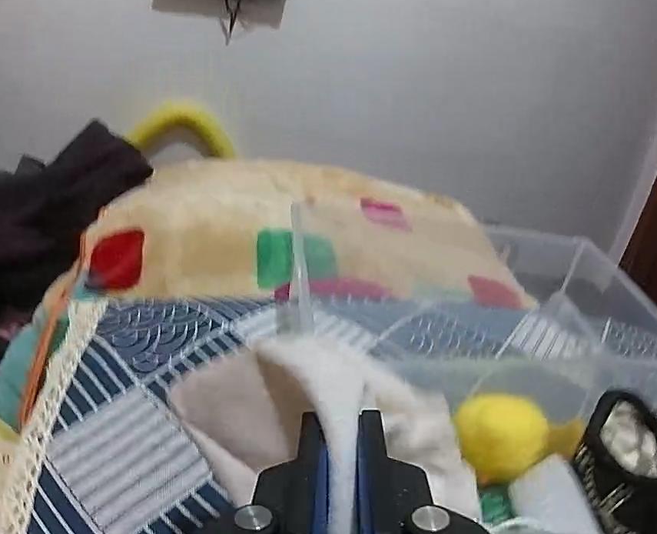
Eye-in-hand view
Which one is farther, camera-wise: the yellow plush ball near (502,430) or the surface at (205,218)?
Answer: the surface at (205,218)
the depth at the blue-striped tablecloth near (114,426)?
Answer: 22.8 cm
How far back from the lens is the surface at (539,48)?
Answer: 158.5 cm
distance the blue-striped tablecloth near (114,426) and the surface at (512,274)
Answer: 32.0 cm
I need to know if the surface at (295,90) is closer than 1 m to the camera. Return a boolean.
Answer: false
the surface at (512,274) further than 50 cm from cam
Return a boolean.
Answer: false
